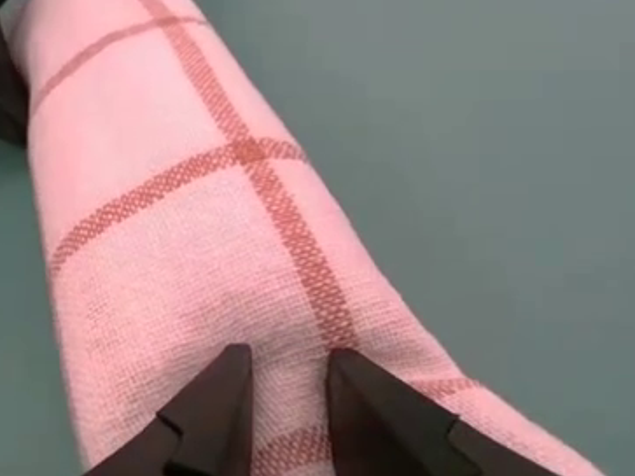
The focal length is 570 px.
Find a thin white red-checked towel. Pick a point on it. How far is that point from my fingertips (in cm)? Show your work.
Where the fingertips would meet: pixel (292, 370), depth ≈ 10.9 cm
Thin white red-checked towel: pixel (205, 254), depth ≈ 11.3 cm
Ahead = object depth - fingertip depth = 11.3 - 10.9 = 0.4 cm
Right of the fingertips ≈ -1.7 cm
Down from the fingertips ≈ -2.2 cm
Distance = √(ahead² + right² + down²) = √(0.4² + (-1.7)² + (-2.2)²) = 2.8 cm
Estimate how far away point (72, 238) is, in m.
0.126
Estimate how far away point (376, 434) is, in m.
0.078
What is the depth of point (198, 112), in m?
0.131
